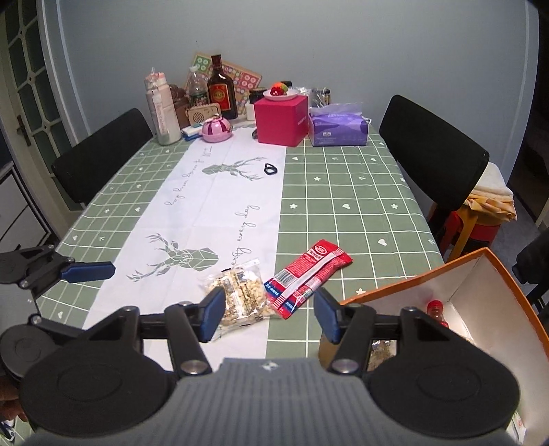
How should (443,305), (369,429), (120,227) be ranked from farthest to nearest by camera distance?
(120,227) → (443,305) → (369,429)

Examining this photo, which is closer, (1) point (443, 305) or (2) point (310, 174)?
(1) point (443, 305)

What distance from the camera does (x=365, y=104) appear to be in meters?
0.826

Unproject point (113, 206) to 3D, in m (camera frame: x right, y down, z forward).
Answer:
(-0.387, -0.062, 0.540)

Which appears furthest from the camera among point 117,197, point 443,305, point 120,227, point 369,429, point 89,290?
point 117,197

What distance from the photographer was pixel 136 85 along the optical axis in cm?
82.2

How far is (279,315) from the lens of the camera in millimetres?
319

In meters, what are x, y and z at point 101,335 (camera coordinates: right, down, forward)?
(-0.055, 0.033, 0.064)

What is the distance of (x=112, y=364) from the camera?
5.0cm

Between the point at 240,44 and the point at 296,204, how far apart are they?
0.661m

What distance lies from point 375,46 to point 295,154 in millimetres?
537

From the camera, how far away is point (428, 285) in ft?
0.752

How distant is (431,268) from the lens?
13.57 inches

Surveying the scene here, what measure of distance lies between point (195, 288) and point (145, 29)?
0.969 metres

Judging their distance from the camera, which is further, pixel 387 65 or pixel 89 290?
pixel 387 65

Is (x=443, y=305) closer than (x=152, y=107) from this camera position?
Yes

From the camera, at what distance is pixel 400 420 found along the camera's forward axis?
37mm

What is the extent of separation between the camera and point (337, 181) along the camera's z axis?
529mm

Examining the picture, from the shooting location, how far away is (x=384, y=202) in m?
0.466

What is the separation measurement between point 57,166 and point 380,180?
865 mm

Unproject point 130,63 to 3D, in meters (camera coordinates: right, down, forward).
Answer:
(-0.565, -0.674, 0.751)

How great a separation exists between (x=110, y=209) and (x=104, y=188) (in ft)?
0.426

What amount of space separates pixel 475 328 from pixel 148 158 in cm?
87.3
